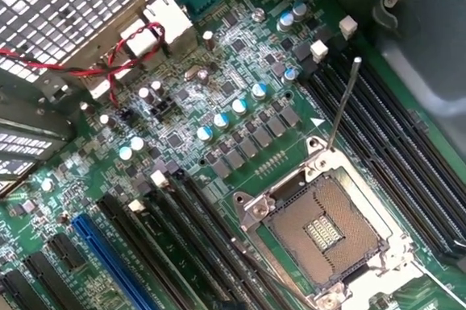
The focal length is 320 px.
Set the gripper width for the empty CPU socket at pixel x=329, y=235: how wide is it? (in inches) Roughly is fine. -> 2
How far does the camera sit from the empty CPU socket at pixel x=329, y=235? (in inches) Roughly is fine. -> 8
